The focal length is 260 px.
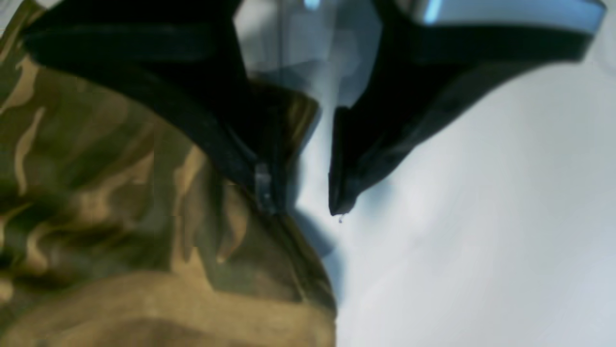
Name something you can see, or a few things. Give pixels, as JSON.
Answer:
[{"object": "t-shirt", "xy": [120, 192]}]

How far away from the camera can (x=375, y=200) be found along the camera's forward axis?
0.15m
